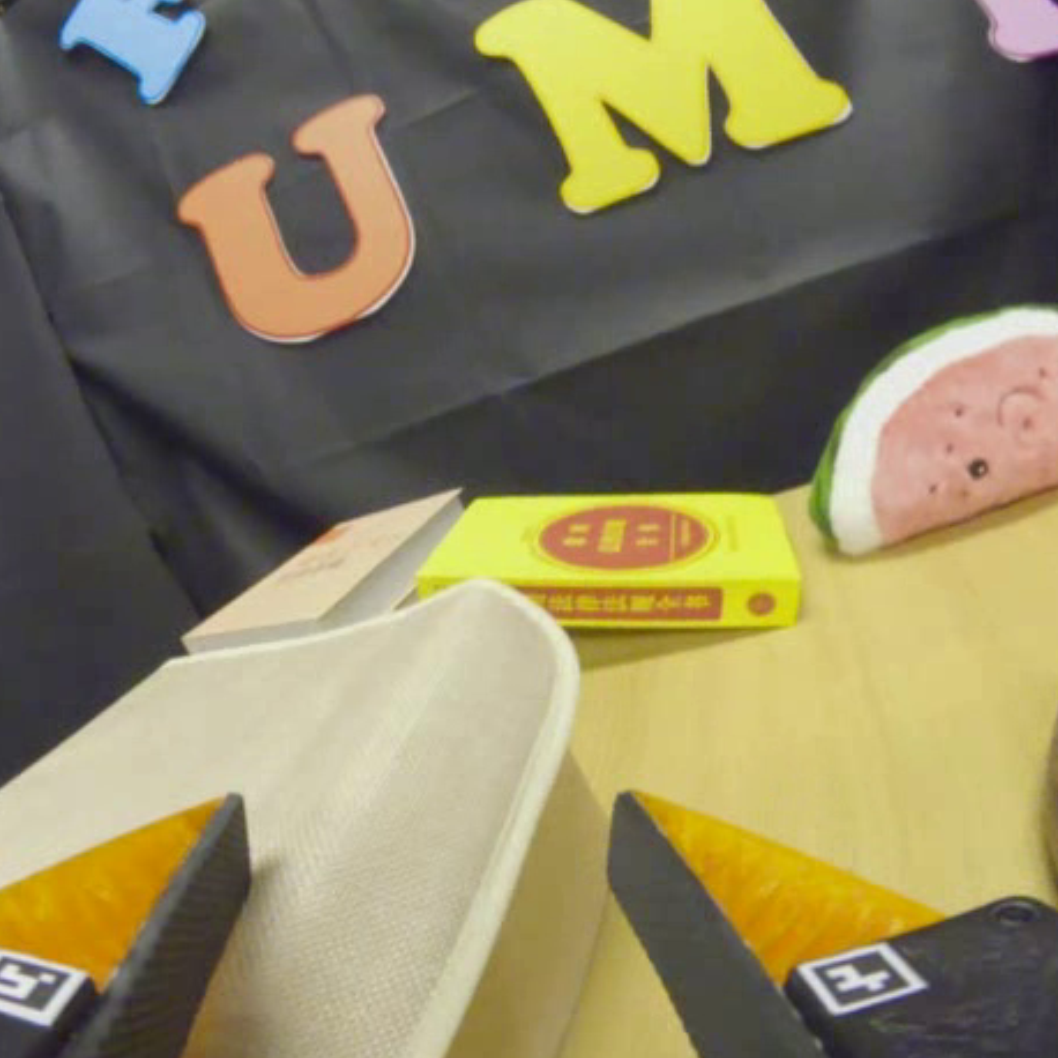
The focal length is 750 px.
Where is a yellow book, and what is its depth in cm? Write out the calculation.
Pixel: (627, 560)
Edge pixels: (426, 561), (795, 561)
Apparent size = 795 − 426 = 369 px
Real size ≈ 25.5 cm
Distance from the camera = focal length × real size ÷ apparent size = 750 × 25.5 ÷ 369 = 51.8 cm
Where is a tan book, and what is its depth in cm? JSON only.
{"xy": [340, 583], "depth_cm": 55.4}
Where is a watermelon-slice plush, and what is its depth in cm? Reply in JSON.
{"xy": [1017, 393], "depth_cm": 40.6}
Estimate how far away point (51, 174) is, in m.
0.953
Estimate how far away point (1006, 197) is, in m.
0.598
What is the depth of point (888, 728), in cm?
29.8
